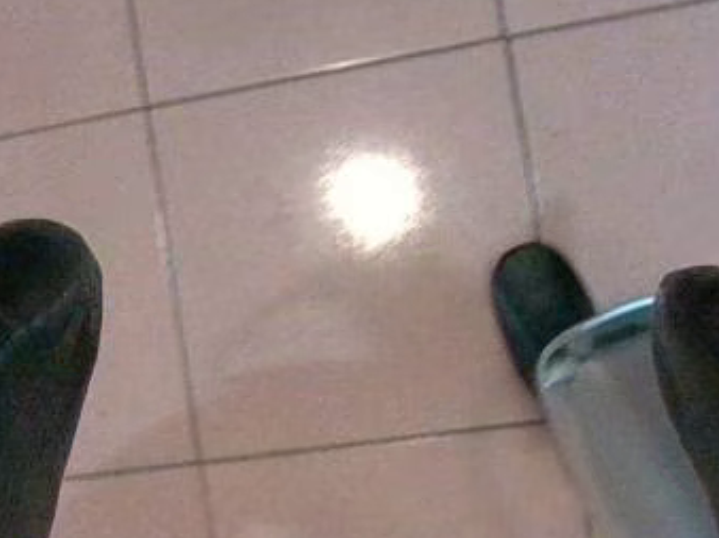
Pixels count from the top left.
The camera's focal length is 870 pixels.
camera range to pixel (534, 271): 64.6 cm
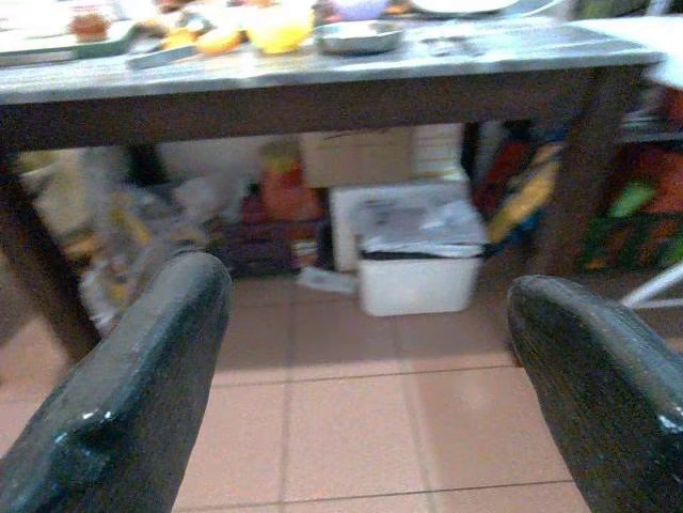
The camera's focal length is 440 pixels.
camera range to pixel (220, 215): 128.7 cm
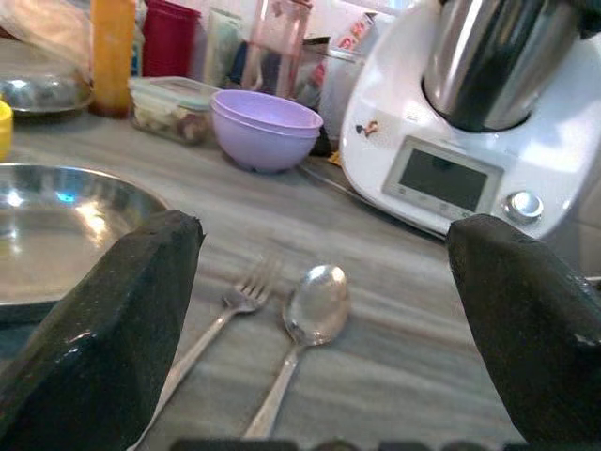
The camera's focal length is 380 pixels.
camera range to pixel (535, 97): 44.8 cm
